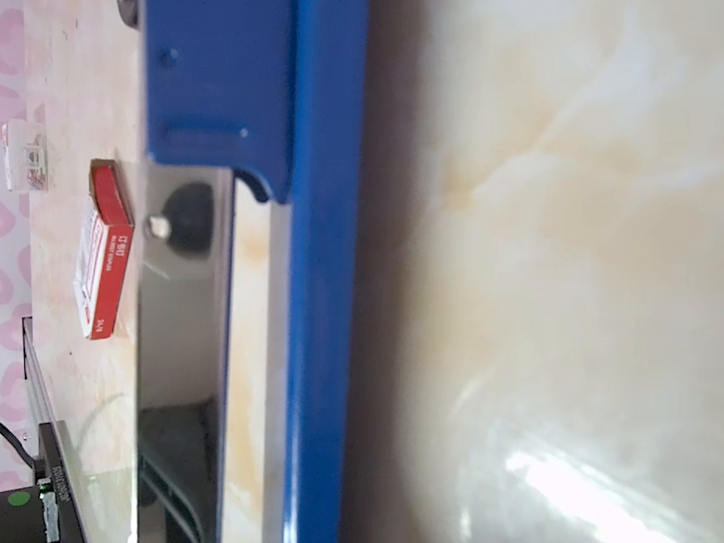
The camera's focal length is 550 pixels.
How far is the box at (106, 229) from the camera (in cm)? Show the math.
Actual span ~ 7.5 cm
Edge pixels: (91, 338), (116, 167)
Apparent span = sqrt((116 - 91)**2 + (338 - 167)**2) = 173 px
Distance = focal length * actual span / apparent span = 550 * 7.5 / 173 = 23.8 cm
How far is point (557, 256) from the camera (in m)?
0.064
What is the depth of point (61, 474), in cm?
43.3
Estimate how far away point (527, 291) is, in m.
0.067
